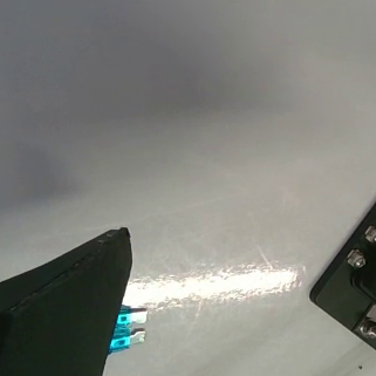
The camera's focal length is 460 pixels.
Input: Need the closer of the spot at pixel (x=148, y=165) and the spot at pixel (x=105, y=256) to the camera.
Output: Of the spot at pixel (x=148, y=165) and the spot at pixel (x=105, y=256), the one in front from the camera's view is the spot at pixel (x=105, y=256).
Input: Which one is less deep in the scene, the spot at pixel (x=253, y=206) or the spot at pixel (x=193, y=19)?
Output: Between the spot at pixel (x=253, y=206) and the spot at pixel (x=193, y=19), the lens is nearest to the spot at pixel (x=193, y=19).
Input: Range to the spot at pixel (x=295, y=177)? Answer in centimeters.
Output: Relative to the camera, the spot at pixel (x=295, y=177) sits at a depth of 20.5 cm.
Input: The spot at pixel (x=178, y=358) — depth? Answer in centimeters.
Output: From the lens, the spot at pixel (x=178, y=358) is about 20.8 cm away.
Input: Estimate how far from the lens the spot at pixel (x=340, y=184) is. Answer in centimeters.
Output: Looking through the camera, the spot at pixel (x=340, y=184) is about 21.4 cm away.
